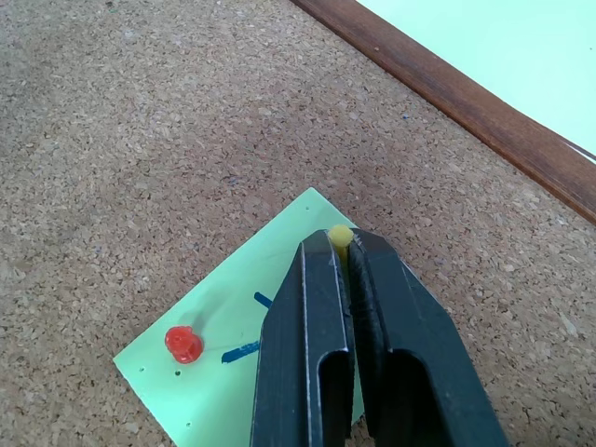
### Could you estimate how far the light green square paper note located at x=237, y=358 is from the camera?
9.3 cm

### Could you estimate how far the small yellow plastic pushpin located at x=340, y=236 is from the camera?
9.1 cm

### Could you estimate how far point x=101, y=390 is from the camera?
9.1 cm

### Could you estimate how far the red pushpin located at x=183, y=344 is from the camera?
8.7 cm

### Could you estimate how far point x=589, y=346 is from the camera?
9.6 cm

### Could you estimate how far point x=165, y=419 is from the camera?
8.7 cm

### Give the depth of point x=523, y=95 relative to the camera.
14.4 cm

